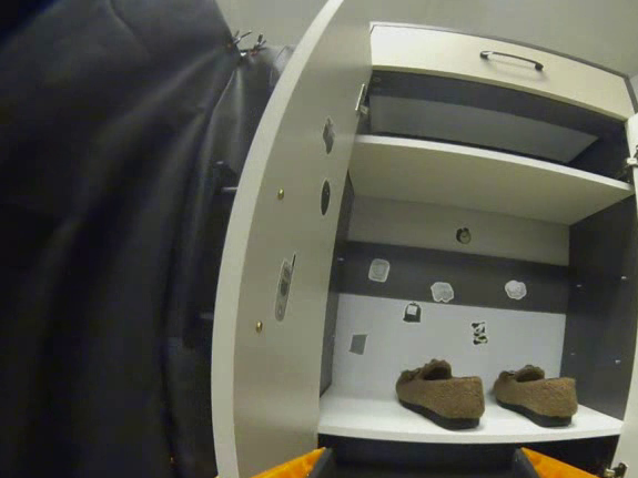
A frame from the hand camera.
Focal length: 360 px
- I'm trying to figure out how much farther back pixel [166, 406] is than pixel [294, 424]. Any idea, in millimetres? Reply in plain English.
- Depth-wise, pixel [166, 406] exceeds pixel [294, 424] by 385 millimetres.
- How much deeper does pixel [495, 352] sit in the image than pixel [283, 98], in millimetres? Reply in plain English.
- The depth gap between pixel [283, 98] and the farther pixel [495, 352] is 370 millimetres.
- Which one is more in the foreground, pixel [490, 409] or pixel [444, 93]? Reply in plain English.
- Comparing pixel [490, 409] with pixel [444, 93], the nearer to the camera is pixel [490, 409].
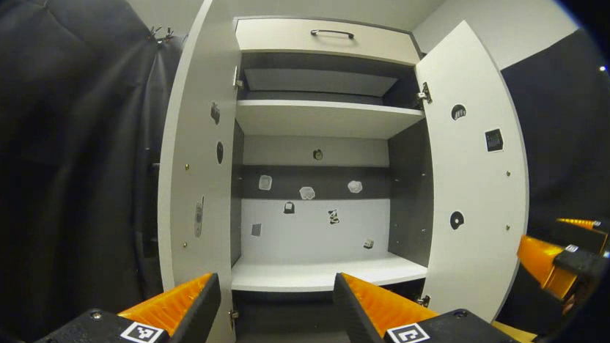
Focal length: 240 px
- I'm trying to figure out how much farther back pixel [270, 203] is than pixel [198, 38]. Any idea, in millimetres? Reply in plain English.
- Depth-wise, pixel [270, 203] exceeds pixel [198, 38] by 471 millimetres.
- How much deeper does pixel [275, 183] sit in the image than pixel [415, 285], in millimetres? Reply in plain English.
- The depth gap between pixel [415, 285] and the farther pixel [275, 183] is 220 millimetres.
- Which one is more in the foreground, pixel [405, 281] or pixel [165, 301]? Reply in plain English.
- Comparing pixel [405, 281] with pixel [165, 301], the nearer to the camera is pixel [165, 301].
